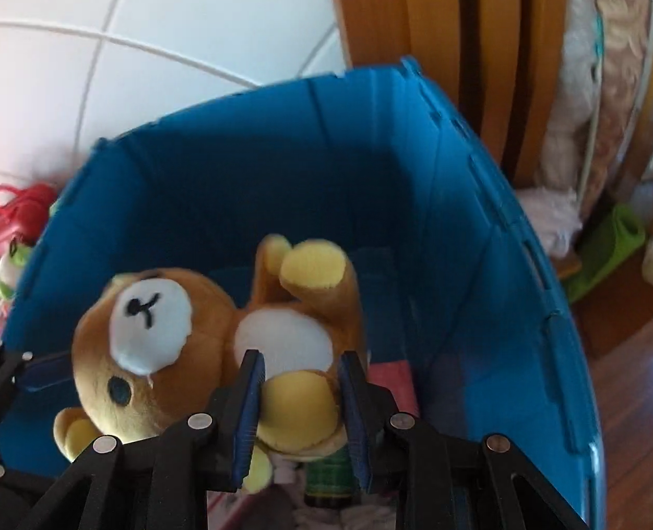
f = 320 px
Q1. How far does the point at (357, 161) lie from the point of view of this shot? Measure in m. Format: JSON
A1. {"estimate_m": 0.398}

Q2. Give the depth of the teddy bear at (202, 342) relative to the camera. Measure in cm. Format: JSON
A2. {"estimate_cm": 13.3}

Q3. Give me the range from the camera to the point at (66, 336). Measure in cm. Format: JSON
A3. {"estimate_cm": 22.7}

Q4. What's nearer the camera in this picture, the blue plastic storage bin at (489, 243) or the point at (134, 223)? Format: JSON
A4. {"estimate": "blue plastic storage bin at (489, 243)"}

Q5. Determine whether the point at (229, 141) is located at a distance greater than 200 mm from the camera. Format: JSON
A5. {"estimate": true}

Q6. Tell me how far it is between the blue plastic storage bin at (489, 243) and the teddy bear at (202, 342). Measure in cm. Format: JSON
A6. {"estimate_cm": 16.8}

